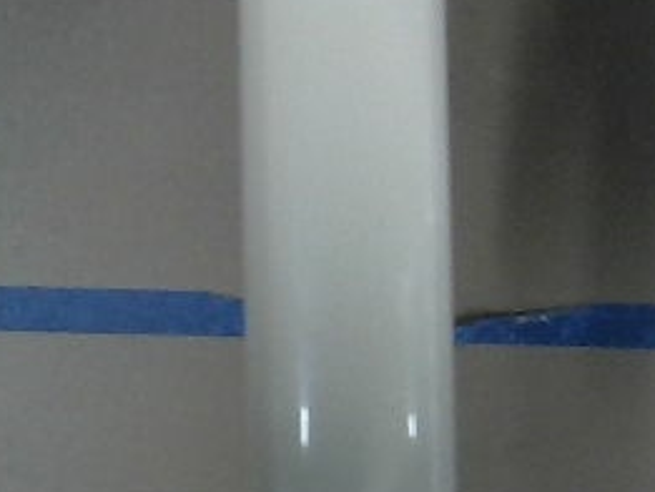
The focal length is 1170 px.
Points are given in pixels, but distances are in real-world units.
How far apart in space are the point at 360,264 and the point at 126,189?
119 mm

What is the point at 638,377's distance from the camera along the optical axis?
253 millimetres

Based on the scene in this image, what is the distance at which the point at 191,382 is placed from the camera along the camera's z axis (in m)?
0.246

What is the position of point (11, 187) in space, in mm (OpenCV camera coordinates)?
(-63, -12, 230)

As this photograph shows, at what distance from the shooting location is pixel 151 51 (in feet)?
0.733

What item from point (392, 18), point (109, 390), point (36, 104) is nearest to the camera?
point (392, 18)

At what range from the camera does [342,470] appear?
12.5 centimetres

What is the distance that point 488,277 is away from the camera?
243 millimetres

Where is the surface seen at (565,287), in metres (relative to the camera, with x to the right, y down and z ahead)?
(0.049, 0.008, 0.245)

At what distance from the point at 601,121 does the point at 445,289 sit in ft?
0.395

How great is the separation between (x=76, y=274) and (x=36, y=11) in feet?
0.178

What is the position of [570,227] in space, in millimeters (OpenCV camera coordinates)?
(49, -4, 241)

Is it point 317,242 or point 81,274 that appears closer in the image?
point 317,242

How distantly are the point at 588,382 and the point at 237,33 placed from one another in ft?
0.344

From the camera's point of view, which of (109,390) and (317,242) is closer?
(317,242)

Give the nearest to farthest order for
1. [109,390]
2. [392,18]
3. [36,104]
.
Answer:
[392,18] < [36,104] < [109,390]

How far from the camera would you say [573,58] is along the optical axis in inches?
9.05

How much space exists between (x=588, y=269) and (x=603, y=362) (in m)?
0.021

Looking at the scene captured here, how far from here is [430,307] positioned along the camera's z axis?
123 mm

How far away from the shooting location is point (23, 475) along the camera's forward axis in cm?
25.0

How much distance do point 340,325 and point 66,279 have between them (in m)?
0.127

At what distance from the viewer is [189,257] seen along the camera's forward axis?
0.779 ft

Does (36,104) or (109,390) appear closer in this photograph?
(36,104)
